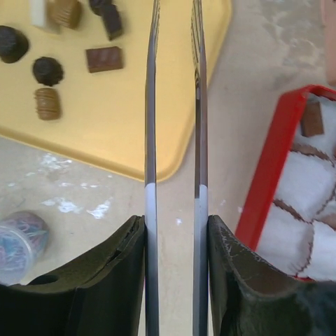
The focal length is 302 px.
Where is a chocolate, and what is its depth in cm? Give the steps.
Position in the image: (48, 70)
Opposite edges: (47, 57), (47, 85)
Size in the image = 85 - 57 = 28 px
Actual size ~ 2.7 cm
Depth = focal length * actual size / size in the image = 302 * 2.7 / 28 = 29.1 cm
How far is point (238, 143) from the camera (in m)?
0.337
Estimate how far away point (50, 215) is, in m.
0.326
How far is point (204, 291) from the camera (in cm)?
12.2
